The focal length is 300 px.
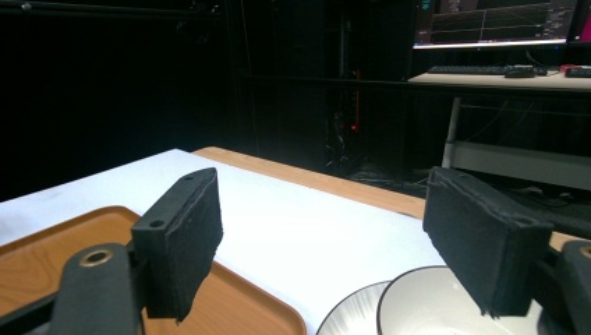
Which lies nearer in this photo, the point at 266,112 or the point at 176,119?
the point at 176,119

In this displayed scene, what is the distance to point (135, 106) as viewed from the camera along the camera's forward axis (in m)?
1.213

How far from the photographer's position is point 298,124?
1.763 m

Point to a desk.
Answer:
(503,78)

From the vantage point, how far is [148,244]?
64 millimetres

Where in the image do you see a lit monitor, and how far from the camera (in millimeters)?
[489, 23], 1338 millimeters

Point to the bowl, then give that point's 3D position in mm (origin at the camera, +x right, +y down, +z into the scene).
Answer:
(434, 309), at (97, 98, 209)

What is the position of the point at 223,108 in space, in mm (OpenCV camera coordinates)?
(-374, -310, 1590)

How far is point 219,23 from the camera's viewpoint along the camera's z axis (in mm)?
1452

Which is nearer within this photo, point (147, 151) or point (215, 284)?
point (215, 284)

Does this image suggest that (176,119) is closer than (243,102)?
Yes

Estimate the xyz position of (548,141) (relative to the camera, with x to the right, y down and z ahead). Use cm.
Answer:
(121.9, -12.3, 144.6)

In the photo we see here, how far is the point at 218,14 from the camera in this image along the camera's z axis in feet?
4.698

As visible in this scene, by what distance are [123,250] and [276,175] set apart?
0.550 metres

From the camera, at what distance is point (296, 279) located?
31.7cm

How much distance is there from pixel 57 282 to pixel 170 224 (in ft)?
1.172

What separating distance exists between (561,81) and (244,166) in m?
1.109

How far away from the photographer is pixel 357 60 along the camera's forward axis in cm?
200.1

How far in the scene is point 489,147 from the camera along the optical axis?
1505mm

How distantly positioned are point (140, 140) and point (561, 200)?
7.130 feet
